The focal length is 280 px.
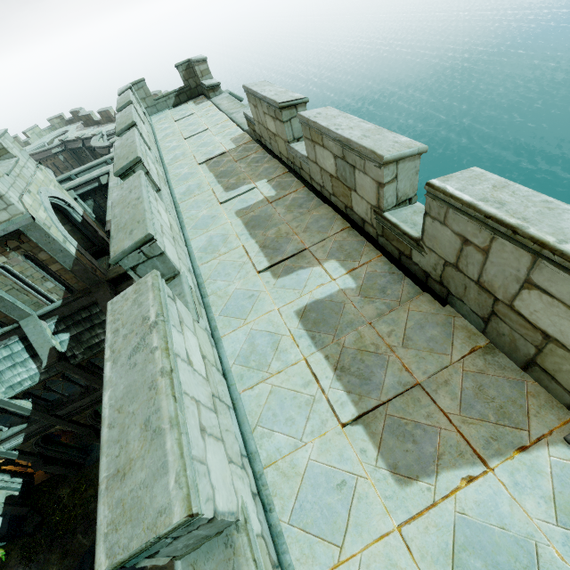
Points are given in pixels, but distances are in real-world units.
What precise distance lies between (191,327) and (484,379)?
308 centimetres

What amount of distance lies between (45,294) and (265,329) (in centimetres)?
1295

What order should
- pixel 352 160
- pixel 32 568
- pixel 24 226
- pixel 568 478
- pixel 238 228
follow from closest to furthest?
pixel 568 478, pixel 352 160, pixel 238 228, pixel 24 226, pixel 32 568

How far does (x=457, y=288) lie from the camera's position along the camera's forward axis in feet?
10.2

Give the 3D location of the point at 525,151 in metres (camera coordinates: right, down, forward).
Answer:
(37.22, -20.57, 44.03)

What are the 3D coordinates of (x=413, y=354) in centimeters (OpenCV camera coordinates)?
(142, 76, 314)

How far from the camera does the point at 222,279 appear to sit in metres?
4.76

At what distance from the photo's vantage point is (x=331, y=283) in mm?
4102

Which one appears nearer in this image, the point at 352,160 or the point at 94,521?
the point at 352,160

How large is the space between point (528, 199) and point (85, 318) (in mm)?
15703

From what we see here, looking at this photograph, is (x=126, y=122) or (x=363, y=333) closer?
(x=363, y=333)

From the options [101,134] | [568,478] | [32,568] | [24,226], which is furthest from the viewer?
[101,134]

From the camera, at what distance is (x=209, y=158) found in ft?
26.9

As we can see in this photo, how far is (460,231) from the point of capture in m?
2.68

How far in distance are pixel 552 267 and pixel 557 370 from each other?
39.9 inches

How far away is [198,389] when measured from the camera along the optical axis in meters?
2.49

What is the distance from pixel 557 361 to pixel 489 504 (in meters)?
1.29

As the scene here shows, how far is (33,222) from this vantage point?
10.1 m

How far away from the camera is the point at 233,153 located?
8.02 metres

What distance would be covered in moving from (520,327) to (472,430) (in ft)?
3.37

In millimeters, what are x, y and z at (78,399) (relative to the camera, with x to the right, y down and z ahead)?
(-10722, 5951, 14820)

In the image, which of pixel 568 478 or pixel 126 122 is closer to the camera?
pixel 568 478

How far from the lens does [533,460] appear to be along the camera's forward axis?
2.37 m
